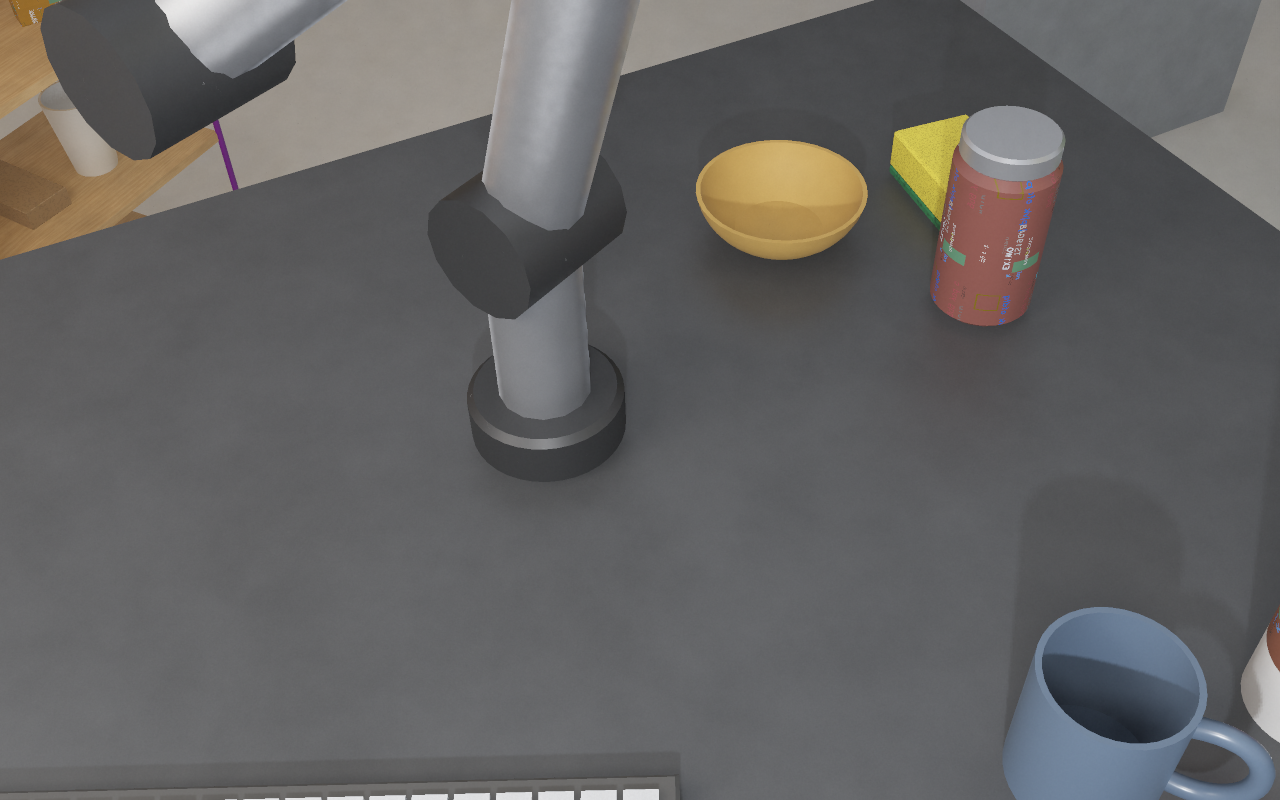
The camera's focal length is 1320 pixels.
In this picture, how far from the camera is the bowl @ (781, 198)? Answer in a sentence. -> The bowl @ (781, 198) is at a depth of 0.915m.
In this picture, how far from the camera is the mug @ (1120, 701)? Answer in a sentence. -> The mug @ (1120, 701) is at a depth of 0.617m.
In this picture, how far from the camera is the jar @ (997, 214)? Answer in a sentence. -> The jar @ (997, 214) is at a depth of 0.759m.
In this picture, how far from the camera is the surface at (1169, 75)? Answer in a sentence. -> The surface at (1169, 75) is at a depth of 2.226m.
